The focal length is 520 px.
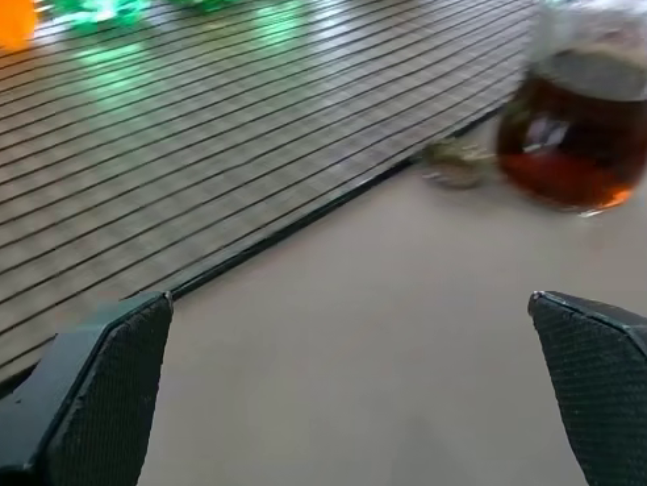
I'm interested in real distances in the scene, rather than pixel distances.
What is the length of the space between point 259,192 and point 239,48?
13.5 centimetres

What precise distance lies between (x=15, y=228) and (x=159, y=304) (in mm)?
130

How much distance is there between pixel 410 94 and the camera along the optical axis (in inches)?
10.96

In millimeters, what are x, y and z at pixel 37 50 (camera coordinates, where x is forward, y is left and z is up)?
(290, 160, 107)

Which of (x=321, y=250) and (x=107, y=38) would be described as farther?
(x=107, y=38)

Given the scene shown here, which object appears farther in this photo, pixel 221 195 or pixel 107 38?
pixel 107 38

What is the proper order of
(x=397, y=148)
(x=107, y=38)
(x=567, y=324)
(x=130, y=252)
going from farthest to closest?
(x=107, y=38) → (x=397, y=148) → (x=130, y=252) → (x=567, y=324)

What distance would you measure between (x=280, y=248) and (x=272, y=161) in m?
0.051

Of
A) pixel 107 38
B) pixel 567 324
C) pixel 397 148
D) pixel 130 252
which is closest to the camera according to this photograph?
pixel 567 324

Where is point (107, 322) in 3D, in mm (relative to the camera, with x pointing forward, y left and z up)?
(77, 33, -12)

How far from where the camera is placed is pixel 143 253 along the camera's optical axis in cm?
18.4

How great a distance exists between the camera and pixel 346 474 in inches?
5.04

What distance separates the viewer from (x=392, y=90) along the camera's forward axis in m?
0.280

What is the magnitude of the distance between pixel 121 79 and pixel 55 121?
48 mm

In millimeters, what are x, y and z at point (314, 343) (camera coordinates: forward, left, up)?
(164, 3, -32)

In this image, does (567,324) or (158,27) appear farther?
(158,27)

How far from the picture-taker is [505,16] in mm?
365

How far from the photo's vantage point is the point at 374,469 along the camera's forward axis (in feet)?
0.425

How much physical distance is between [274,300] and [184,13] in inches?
9.49

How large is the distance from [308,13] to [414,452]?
0.986 feet

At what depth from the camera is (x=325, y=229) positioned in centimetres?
20.4

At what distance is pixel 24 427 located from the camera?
2.26 inches

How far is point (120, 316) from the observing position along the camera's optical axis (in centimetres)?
7.9
